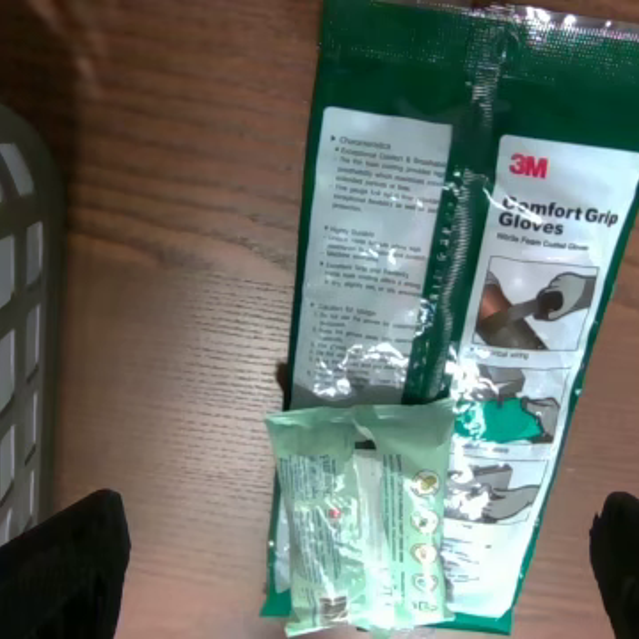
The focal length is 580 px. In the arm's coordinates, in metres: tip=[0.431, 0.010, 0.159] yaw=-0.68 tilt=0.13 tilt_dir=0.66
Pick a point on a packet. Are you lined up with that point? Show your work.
Packet: at (361, 489)
Spot straight below the gripper: (342, 279)
Error right in the image: about 0.008 m
Error up in the image: about -0.090 m
Image right, in the arm's axes = (cos(yaw), sin(yaw)) = (cos(-0.68), sin(-0.68)) = (0.778, -0.629)
Image up, in the arm's axes = (-sin(yaw), cos(yaw)) = (0.629, 0.778)
Move = error right * image right + error up * image up = 0.008 * (0.778, -0.629) + (-0.090) * (0.629, 0.778) = (-0.050, -0.075) m
Target = tip + move = (0.431, 0.010) + (-0.050, -0.075) = (0.381, -0.065) m
Distance to move = sqrt((-0.050)^2 + (-0.075)^2) = 0.090 m
Lined up (within 0.02 m)? 0.090 >= 0.02, so no
